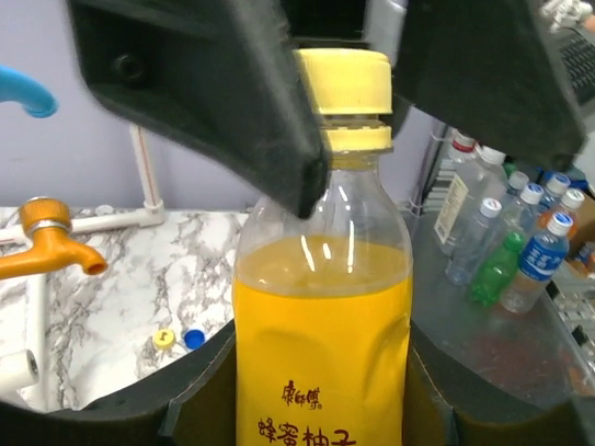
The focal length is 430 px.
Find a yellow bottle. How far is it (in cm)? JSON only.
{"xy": [322, 284], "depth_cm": 8.9}
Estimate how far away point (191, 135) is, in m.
0.083
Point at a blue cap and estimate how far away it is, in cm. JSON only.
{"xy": [189, 336], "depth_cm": 65.9}
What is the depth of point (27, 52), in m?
0.647
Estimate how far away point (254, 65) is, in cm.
6.2
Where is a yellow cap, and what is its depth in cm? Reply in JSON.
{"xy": [349, 79], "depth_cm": 8.3}
